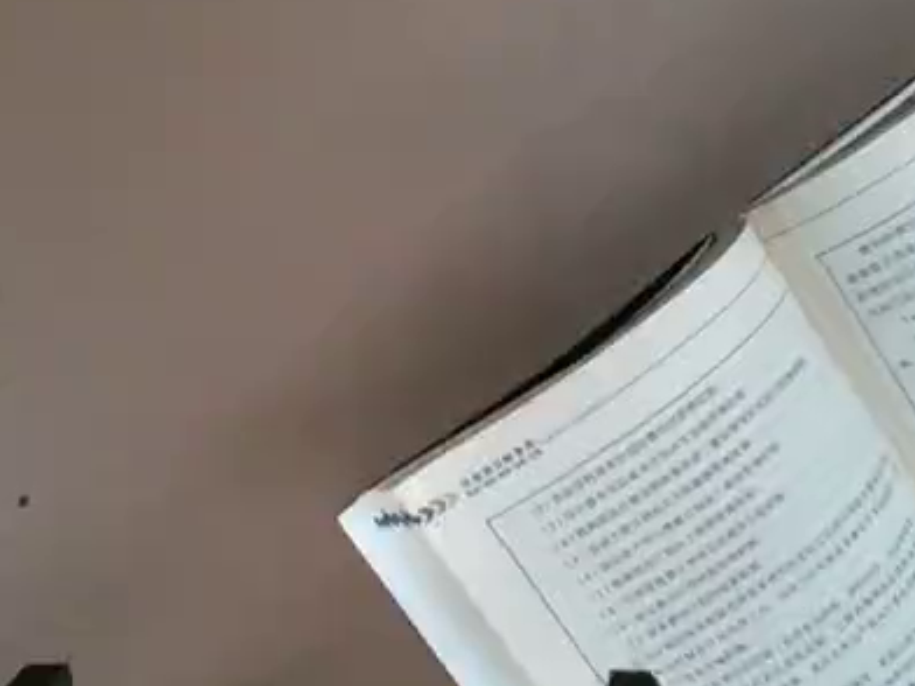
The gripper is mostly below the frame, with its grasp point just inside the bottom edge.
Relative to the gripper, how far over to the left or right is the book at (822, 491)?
right: 136 mm

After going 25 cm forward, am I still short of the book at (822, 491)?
nope

